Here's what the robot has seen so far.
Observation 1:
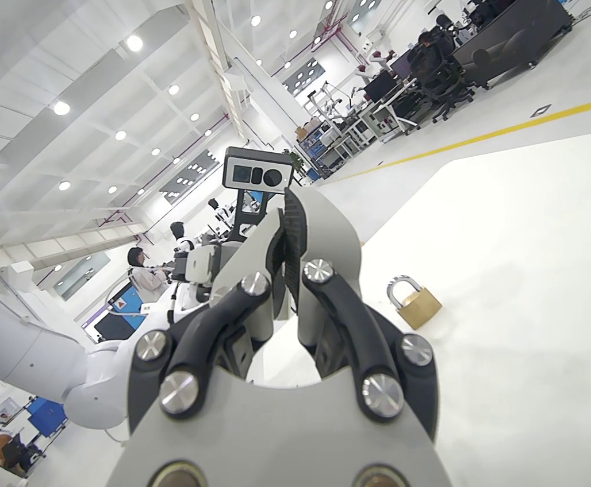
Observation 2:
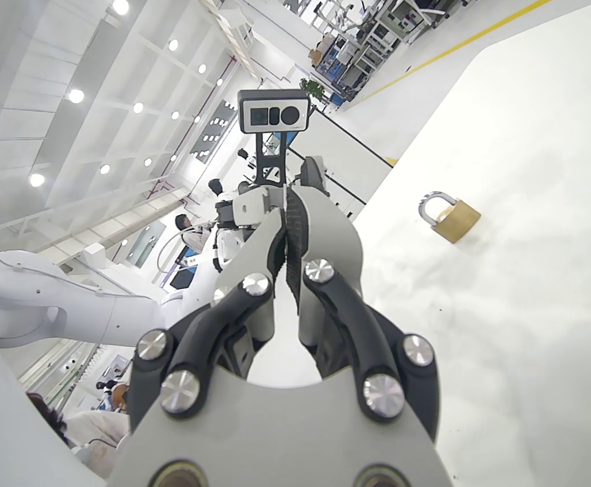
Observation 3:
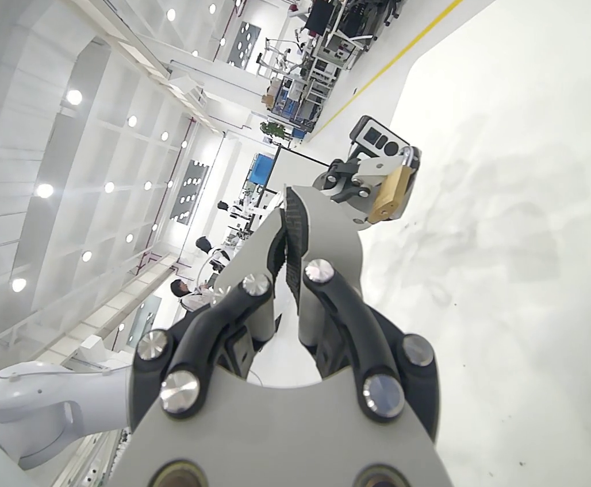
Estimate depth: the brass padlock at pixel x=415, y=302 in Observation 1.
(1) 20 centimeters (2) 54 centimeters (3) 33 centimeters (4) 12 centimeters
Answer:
3
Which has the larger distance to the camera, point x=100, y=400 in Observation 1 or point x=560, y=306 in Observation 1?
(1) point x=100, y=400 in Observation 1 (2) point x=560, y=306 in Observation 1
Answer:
1
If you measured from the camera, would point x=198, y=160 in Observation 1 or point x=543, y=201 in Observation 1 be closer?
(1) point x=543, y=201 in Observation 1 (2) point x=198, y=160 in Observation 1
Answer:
1
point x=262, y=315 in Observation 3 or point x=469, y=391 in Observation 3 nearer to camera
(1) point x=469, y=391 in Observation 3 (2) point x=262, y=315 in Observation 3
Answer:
2
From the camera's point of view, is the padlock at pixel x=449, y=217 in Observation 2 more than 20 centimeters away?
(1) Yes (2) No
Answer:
1
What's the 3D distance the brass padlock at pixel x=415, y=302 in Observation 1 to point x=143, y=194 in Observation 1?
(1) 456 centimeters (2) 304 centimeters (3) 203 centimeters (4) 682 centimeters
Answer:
4
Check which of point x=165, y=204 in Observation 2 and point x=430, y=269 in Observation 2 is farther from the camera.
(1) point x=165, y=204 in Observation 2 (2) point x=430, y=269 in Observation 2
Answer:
1
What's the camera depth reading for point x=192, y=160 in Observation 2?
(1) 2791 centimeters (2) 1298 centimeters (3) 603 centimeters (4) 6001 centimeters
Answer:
3
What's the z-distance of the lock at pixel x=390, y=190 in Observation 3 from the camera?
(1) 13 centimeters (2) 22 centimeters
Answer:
2
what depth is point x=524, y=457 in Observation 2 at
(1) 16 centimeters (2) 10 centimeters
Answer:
1
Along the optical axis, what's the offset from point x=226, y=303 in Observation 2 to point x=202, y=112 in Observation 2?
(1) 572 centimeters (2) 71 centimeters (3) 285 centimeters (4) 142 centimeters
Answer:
1
